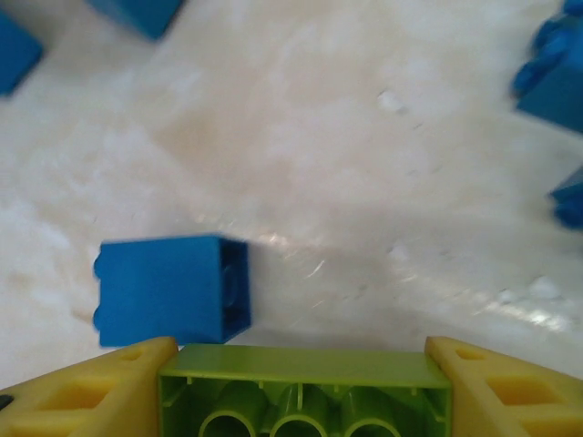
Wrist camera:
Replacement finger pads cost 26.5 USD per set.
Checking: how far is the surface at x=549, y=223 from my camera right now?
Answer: about 11.8cm
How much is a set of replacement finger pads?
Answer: 26.5 USD
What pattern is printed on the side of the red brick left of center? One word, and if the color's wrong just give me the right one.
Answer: Blue
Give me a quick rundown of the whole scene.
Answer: Wrist view looking down at a pale, mottled, slightly shiny surface. Several blue toy bricks are scattered around, some cut off by the frame edges. At the bottom, two yellow gripper fingers hold a green brick with its hollow underside showing.
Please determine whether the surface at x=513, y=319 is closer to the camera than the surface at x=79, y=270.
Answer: yep
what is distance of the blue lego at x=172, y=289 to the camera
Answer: about 10.3cm
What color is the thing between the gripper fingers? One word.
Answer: Green
